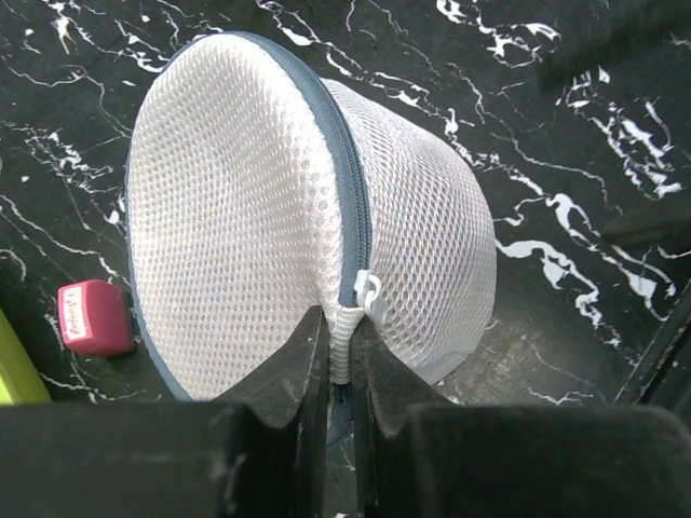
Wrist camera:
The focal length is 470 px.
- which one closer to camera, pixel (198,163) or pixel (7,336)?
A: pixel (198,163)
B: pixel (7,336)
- A: pixel (198,163)
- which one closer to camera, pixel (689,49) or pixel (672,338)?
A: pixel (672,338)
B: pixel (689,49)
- A: pixel (672,338)
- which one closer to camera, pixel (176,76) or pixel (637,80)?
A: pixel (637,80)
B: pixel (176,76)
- B: pixel (176,76)
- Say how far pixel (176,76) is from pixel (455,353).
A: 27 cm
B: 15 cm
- B: 15 cm
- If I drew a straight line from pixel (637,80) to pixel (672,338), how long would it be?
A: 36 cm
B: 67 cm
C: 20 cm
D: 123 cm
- C: 20 cm
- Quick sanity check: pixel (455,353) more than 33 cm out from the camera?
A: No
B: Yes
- A: No
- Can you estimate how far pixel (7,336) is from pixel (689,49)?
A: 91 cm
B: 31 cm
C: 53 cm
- C: 53 cm
